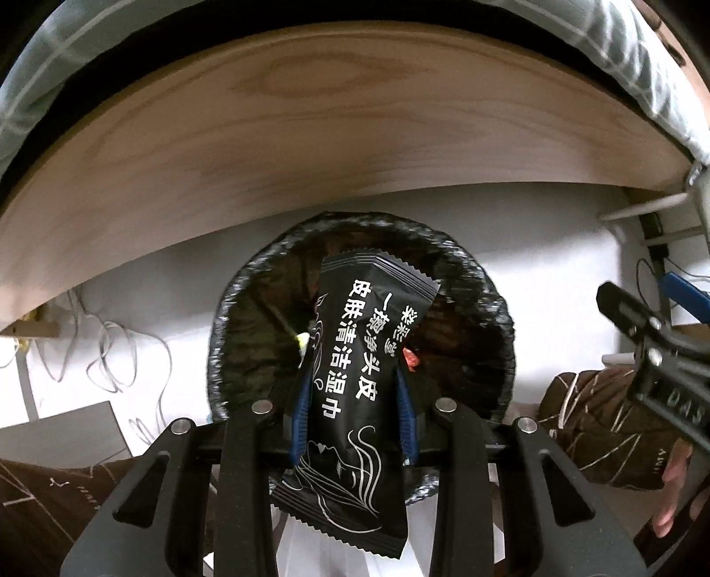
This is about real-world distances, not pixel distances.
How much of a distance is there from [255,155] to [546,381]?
26.56 inches

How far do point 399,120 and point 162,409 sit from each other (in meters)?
0.620

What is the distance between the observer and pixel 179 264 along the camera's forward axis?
46.0cm

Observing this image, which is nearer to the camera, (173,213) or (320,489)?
(320,489)

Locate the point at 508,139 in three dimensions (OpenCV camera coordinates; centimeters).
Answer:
(12.4, -12.1, 16.6)

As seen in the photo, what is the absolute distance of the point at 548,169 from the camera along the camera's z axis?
0.738ft

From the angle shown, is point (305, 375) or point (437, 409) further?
point (305, 375)

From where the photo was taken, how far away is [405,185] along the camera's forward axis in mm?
228

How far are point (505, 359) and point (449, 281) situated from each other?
93mm

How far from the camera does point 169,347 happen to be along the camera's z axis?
445 millimetres

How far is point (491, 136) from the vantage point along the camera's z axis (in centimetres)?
16.1

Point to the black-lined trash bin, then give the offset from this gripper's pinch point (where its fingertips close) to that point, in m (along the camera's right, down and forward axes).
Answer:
(497, 311), offset (0.133, -0.017, 0.094)

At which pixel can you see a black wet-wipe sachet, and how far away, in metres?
[362,382], 0.088 metres

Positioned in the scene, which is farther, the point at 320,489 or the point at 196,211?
the point at 196,211

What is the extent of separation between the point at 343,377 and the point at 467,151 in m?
0.192

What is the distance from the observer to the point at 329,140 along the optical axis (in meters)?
0.146

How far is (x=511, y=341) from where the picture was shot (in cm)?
22.1

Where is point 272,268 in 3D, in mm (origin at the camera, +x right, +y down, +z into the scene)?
(-69, -20, 229)

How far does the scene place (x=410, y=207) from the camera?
0.495 m
